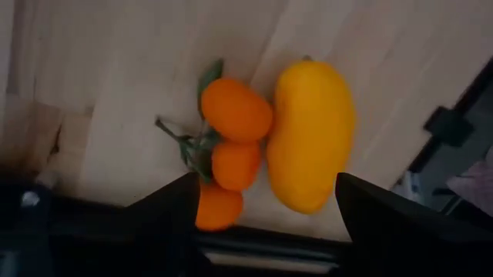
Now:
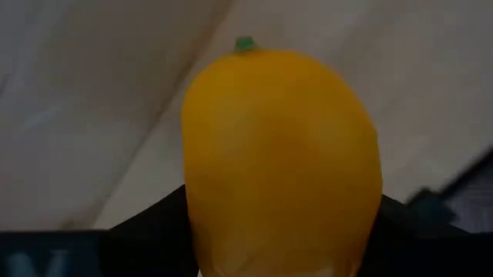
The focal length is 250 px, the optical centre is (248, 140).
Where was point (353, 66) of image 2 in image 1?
[362, 29]
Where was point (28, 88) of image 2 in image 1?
[184, 79]
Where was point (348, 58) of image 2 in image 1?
[358, 25]
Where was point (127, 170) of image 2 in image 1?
hidden
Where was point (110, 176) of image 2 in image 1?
hidden
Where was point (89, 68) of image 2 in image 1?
[213, 61]
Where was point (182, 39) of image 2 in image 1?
[260, 35]
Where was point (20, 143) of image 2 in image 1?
[178, 114]
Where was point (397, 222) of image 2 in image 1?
on the gripper
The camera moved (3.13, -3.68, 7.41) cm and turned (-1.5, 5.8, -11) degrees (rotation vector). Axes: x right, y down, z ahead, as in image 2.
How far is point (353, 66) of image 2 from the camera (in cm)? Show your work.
Match in image 1: (362, 29)
Lens distortion: small
With the camera's turn undone = (362, 29) rotated by (1.5, -5.8, 11) degrees = (353, 47)
Disparity in y = 47 − 66 = -19 px
Pixels from centre = 47 − 140 = -93 px
Depth = (focal length × move down − pixels from centre × move ahead) / disparity = (250 × (-3.68) − (-93) × 7.41) / (-19) = (-920 − (-689.13)) / (-19) = -230.87 / (-19) = 12.2 cm
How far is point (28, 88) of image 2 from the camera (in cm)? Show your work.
Match in image 1: (184, 79)
Lens distortion: small
With the camera's turn undone = (184, 79) rotated by (1.5, -5.8, 11) degrees = (170, 56)
Disparity in x = 170 − 28 = 142 px
Pixels from centre = 170 − 248 = -78 px
Depth = (focal length × move right − pixels from centre × move ahead) / disparity = (250 × 3.13 − (-78) × 7.41) / 142 = (782.5 − (-577.98)) / 142 = 1360.48 / 142 = 9.6 cm
